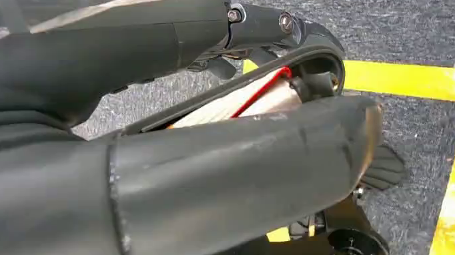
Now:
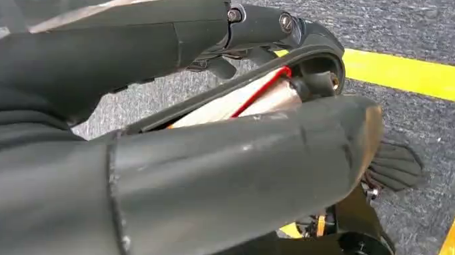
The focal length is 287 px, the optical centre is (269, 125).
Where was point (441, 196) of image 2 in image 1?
[425, 189]
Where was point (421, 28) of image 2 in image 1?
[385, 34]
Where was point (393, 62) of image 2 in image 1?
[363, 67]
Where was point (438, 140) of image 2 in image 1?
[415, 136]
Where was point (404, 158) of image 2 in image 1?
[386, 157]
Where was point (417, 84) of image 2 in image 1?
[388, 86]
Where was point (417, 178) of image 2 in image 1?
[400, 175]
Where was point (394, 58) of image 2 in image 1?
[364, 63]
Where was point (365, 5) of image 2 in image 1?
[332, 17]
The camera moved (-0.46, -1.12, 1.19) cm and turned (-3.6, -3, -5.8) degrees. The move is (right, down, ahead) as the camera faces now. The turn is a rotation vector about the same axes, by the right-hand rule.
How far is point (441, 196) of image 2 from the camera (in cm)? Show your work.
Match in image 1: (425, 189)
Lens distortion: small
Corrected for the turn = (425, 189) rotated by (3.6, 3, 5.8) degrees = (436, 188)
Parallax in y = 188 − 196 = -8 px, too small to triangulate
Depth by eye ≈ 58.4 cm
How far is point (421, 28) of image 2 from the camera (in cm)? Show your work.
Match in image 1: (385, 34)
Lens distortion: small
Corrected for the turn = (385, 34) rotated by (3.6, 3, 5.8) degrees = (416, 25)
Parallax in x = 416 − 421 = -5 px, too small to triangulate
Depth by eye ≈ 56.5 cm
